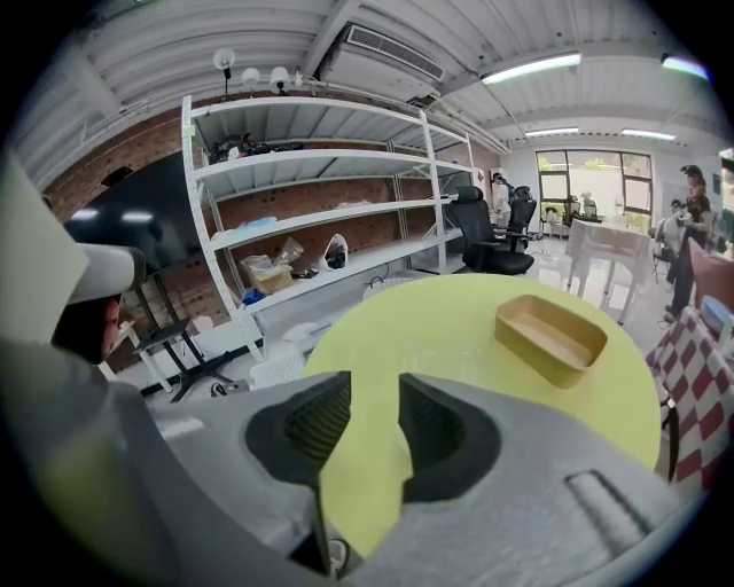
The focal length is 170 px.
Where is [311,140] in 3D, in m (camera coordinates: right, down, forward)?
(-0.583, -1.461, 1.356)

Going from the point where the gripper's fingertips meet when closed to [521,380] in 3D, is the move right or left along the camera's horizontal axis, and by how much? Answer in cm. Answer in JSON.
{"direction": "right", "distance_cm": 21.1}

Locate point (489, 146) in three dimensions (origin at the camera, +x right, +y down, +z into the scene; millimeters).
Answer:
(3072, -3699, 3212)

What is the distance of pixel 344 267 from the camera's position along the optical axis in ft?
4.28

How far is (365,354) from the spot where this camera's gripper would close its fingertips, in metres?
0.19

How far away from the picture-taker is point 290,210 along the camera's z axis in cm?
150.8

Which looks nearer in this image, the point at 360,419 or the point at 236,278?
the point at 360,419

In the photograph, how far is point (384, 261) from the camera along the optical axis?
4.787ft

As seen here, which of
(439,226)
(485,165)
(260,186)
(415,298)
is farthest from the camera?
(485,165)

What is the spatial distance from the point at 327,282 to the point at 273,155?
0.89 meters

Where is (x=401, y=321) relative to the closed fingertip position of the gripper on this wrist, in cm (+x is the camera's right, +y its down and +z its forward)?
(7.3, 1.6, 25.2)

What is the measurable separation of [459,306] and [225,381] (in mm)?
1658

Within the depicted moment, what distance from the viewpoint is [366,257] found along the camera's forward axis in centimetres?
156.3

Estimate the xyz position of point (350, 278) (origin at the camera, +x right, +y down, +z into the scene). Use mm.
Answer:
(-242, -128, 2066)

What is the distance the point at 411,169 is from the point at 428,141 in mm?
376

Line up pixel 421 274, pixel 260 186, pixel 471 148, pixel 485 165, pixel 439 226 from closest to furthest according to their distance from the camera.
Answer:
pixel 260 186 → pixel 439 226 → pixel 421 274 → pixel 471 148 → pixel 485 165

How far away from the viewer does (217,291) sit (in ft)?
4.22

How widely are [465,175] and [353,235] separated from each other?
1934mm

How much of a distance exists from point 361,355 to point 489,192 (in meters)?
5.48

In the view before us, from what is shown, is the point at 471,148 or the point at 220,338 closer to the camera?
the point at 220,338

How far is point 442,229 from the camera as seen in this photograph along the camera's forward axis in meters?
1.80

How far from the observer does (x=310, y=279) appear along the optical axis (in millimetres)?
1213

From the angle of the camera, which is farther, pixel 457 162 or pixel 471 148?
pixel 471 148

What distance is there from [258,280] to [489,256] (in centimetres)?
185.7

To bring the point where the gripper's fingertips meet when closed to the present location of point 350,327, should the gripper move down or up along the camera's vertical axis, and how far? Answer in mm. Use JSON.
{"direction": "down", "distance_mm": 31}

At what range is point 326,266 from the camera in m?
1.24

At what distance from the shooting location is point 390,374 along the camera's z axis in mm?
242
